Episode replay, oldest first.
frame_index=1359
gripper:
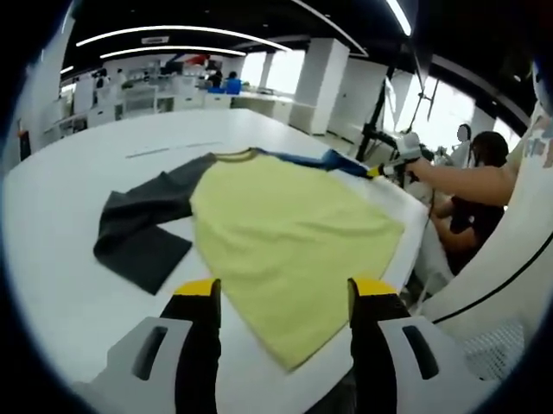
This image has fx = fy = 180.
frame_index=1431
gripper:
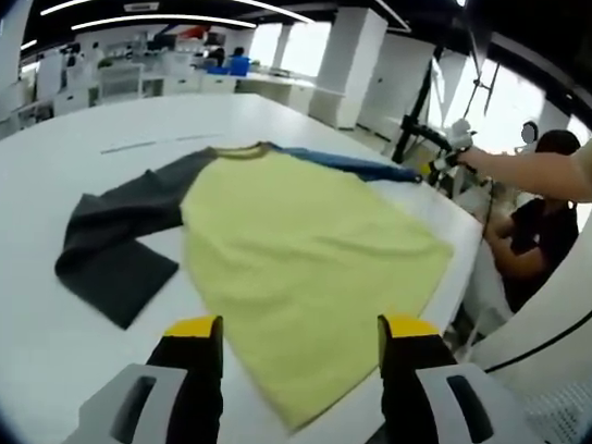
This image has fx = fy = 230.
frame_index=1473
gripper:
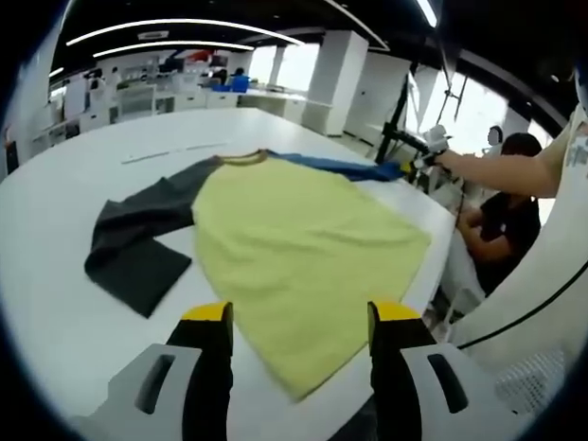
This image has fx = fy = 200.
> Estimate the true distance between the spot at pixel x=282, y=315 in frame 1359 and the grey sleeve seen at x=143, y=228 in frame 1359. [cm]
~21.2 centimetres
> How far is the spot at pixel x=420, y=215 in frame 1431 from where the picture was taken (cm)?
The camera is 40.4 centimetres from the spot at pixel x=420, y=215 in frame 1431.
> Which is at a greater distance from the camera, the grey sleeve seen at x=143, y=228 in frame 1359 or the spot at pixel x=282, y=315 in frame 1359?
Looks like the grey sleeve seen at x=143, y=228 in frame 1359.
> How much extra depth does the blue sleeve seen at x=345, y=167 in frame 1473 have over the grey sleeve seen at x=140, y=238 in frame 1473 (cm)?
Looks like 28.3 centimetres.
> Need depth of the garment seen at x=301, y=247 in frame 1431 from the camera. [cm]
I'd estimate 26.3 centimetres.
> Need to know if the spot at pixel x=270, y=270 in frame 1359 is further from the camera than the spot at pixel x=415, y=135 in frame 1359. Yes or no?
no
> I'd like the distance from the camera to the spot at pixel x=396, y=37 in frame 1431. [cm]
The camera is 326.0 centimetres from the spot at pixel x=396, y=37 in frame 1431.
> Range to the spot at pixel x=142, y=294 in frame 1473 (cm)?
It's roughly 15.0 centimetres from the lens.
